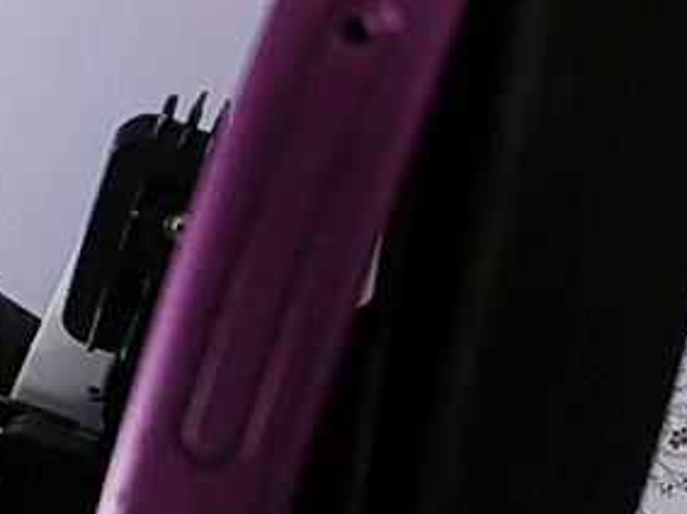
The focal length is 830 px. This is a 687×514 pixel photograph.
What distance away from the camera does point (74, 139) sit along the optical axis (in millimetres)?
653

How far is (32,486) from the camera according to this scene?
0.167 metres

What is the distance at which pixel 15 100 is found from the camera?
63.6 centimetres

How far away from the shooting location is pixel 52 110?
64.5 centimetres

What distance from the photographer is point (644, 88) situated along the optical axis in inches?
1.91

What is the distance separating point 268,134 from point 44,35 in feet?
2.139

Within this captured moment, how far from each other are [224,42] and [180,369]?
0.649 m

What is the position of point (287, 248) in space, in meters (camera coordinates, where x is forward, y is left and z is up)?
(0.054, 0.004, 0.001)

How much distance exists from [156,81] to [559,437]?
65.4cm

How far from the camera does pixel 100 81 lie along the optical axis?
2.134ft

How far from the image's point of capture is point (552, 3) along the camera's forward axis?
0.158ft

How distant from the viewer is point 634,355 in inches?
1.97

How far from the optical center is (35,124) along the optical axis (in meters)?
0.644

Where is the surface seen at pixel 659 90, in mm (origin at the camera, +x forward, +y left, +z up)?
(49, -19, 11)

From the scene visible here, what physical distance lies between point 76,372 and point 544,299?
8.06 inches

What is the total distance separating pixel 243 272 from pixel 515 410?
0.020 meters

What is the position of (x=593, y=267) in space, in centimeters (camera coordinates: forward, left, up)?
(5.0, -1.5, -0.1)
